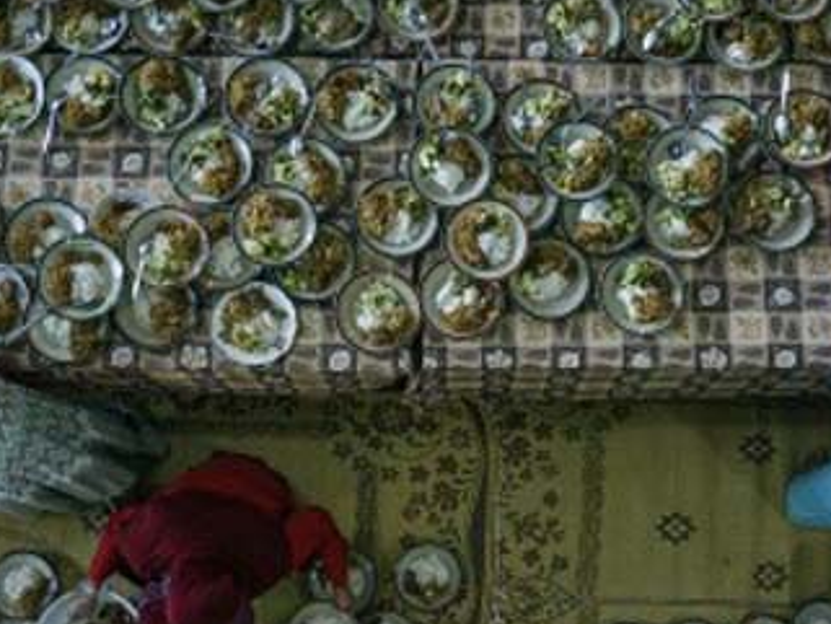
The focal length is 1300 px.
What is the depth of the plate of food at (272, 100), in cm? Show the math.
Edge pixels: (223, 98), (311, 98)
True size ≈ 25.2 cm
Size in pixels = 311 − 223 = 88 px
Depth = focal length × true size ÷ size in pixels = 1300 × 25.2 ÷ 88 = 372.3 cm
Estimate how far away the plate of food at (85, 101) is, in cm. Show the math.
Edge pixels: (85, 56), (85, 135)
True size ≈ 22.4 cm
Size in pixels = 135 − 56 = 79 px
Depth = focal length × true size ÷ size in pixels = 1300 × 22.4 ÷ 79 = 368.6 cm
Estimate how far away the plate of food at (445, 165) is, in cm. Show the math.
Edge pixels: (406, 168), (493, 168)
True size ≈ 24.4 cm
Size in pixels = 493 − 406 = 87 px
Depth = focal length × true size ÷ size in pixels = 1300 × 24.4 ÷ 87 = 364.6 cm
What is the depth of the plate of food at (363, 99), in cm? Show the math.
Edge pixels: (313, 104), (401, 104)
True size ≈ 25.1 cm
Size in pixels = 401 − 313 = 88 px
Depth = focal length × true size ÷ size in pixels = 1300 × 25.1 ÷ 88 = 370.8 cm
